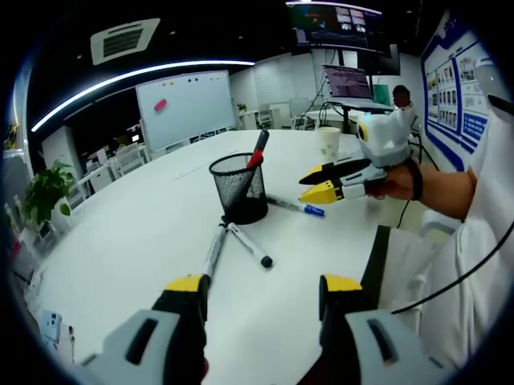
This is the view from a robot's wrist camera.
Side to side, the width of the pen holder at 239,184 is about 7.0 centimetres.
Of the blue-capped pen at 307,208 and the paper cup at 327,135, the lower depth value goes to the blue-capped pen.
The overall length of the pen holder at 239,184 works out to 12.7 centimetres.
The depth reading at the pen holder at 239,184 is 24.2 centimetres.
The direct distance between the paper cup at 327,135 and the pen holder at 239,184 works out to 29.9 centimetres.
